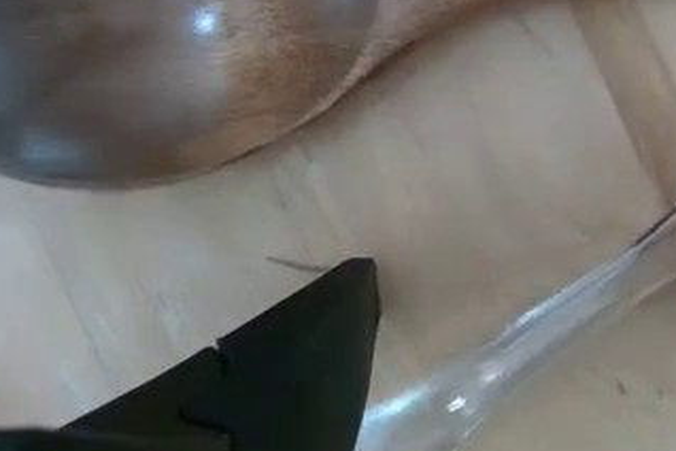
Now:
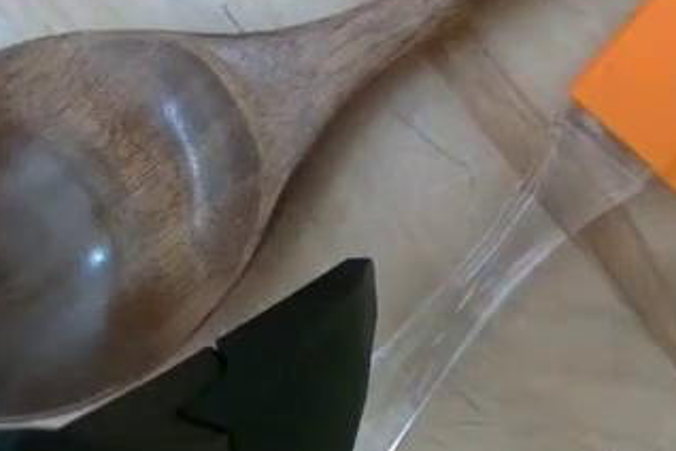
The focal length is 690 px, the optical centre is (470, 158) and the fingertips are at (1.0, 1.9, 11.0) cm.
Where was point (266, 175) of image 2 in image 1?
[375, 34]
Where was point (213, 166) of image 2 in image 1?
out of view
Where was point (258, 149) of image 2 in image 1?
[378, 2]
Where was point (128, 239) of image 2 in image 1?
[187, 33]
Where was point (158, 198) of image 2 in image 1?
[237, 5]
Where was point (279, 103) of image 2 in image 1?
out of view
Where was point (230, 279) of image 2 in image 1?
[294, 122]
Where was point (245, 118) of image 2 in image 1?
out of view
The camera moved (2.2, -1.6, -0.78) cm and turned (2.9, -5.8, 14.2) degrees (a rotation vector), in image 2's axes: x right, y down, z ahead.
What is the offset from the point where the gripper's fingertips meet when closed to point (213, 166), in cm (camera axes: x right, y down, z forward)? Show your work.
Match in image 1: out of view, so can't triangulate
Depth by eye: about 11.0 cm
Right of the camera = (x - centre x) * depth / focal length = (213 - 470) * 11.0 / 690 = -4.1 cm
Down from the camera = (y - centre y) * depth / focal length = (166 - 158) * 11.0 / 690 = 0.1 cm
From the fingertips = (right, down, depth) - fingertips = (-4.1, 0.1, 11.0) - (1.0, 1.9, 11.0) = (-5.1, -1.8, 0.0) cm
If I closed now, would that point be between the fingertips? no
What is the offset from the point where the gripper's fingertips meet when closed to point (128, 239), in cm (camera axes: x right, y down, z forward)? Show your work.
Match in image 1: (187, 33)
Lens distortion: small
Without the rotation = (187, 33) rotated by (-2.9, 5.8, -14.2) degrees = (250, 134)
Disparity in x = 250 - 128 = 122 px
Pixels from centre = 250 - 470 = -220 px
Depth = (focal length * move right - pixels from centre * move ahead) / disparity = (690 * 2.2 - (-220) * (-0.78)) / 122 = (1518 - 171.6) / 122 = 1346.4 / 122 = 11.0 cm
Right of the camera = (x - centre x) * depth / focal length = (128 - 470) * 11.0 / 690 = -5.5 cm
Down from the camera = (y - centre y) * depth / focal length = (239 - 158) * 11.0 / 690 = 1.3 cm
From the fingertips = (right, down, depth) - fingertips = (-5.5, 1.3, 11.0) - (1.0, 1.9, 11.0) = (-6.5, -0.6, 0.0) cm
If I closed now, would that point be between the fingertips? no
